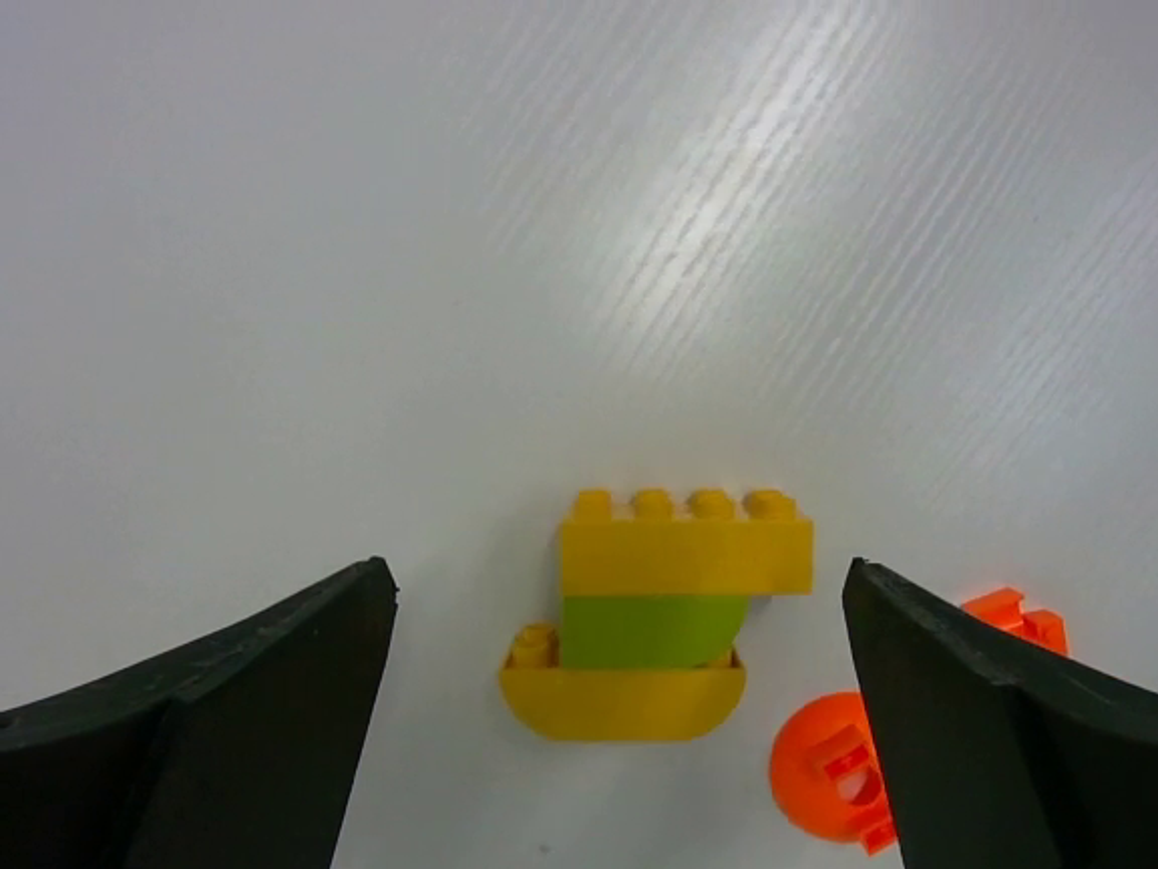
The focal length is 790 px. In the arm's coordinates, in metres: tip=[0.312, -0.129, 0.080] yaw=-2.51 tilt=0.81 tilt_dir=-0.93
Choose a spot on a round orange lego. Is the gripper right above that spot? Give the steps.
Round orange lego: at (829, 765)
Going straight down, the gripper lands at: (625, 547)
Offset right in the picture ≈ 0.056 m
Offset up in the picture ≈ -0.066 m
Picture right, in the arm's axes = (cos(yaw), sin(yaw)) = (cos(-2.51), sin(-2.51)) = (-0.807, -0.590)
Picture up, in the arm's axes = (-sin(yaw), cos(yaw)) = (0.590, -0.807)
Move = offset right × picture right + offset up × picture up = 0.056 × (-0.807, -0.590) + (-0.066) × (0.590, -0.807) = (-0.084, 0.020) m
Target = tip + move = (0.312, -0.129) + (-0.084, 0.020) = (0.228, -0.109) m
Distance to move = √((-0.084)² + 0.020²) = 0.086 m
Lined up (within 0.02 m)? 0.086 ≥ 0.02, so no
